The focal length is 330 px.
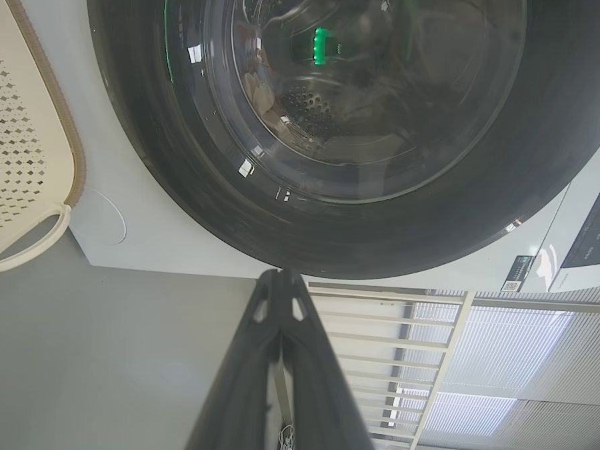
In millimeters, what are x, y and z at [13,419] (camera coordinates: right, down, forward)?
(-398, 271, 419)

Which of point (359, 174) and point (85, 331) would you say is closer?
point (359, 174)

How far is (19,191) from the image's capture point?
353 mm

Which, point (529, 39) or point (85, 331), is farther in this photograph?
point (85, 331)

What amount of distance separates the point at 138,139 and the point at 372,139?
25.0 centimetres

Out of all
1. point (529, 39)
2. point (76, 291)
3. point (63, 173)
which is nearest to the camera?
point (529, 39)

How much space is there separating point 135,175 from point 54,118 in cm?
10.6

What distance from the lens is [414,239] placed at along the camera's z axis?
35.2cm

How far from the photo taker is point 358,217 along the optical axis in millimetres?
370

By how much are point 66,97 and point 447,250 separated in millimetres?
457

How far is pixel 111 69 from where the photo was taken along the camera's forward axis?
0.290m

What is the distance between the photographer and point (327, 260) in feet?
1.238

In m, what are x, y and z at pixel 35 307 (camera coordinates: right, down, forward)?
(-0.399, 0.125, 0.464)

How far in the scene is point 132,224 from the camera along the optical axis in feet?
1.513

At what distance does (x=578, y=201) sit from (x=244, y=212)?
0.360 m

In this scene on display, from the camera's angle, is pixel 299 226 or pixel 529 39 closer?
pixel 529 39

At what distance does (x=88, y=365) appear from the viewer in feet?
1.865

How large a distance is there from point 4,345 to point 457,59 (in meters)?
0.647

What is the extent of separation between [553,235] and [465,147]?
6.19 inches

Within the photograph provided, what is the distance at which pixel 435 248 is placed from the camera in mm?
345

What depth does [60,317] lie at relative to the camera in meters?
0.509

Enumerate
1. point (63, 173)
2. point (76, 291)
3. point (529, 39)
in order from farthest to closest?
point (76, 291), point (63, 173), point (529, 39)

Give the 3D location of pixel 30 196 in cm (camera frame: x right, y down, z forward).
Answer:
(-30.8, -3.3, 35.1)
